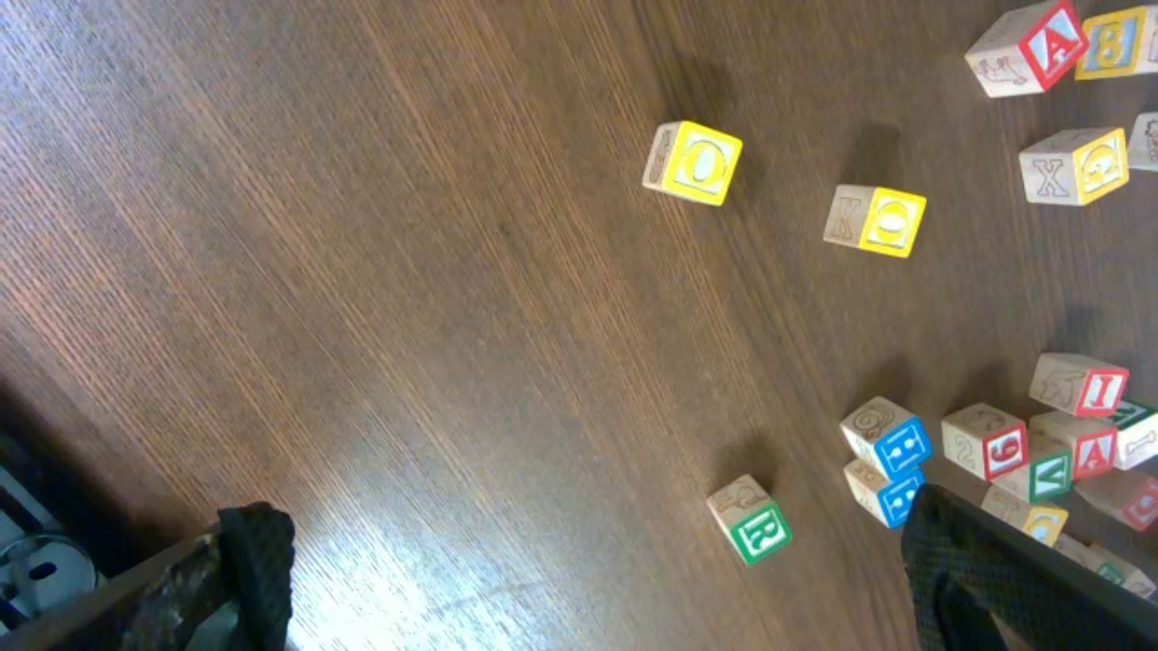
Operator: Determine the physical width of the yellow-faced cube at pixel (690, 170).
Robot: 3.8 cm
